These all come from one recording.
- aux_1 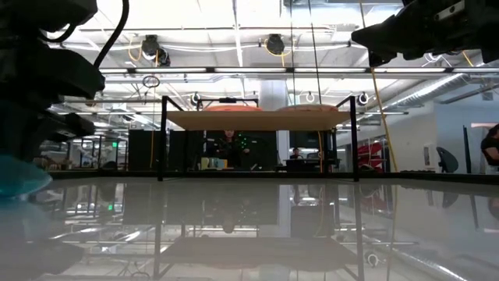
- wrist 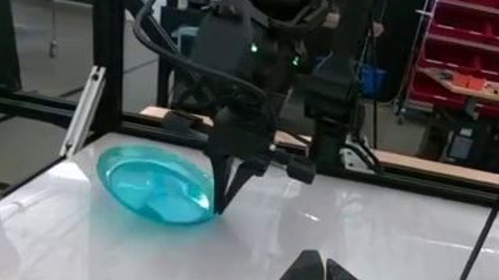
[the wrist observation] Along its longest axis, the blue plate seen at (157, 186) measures 14.1 cm.
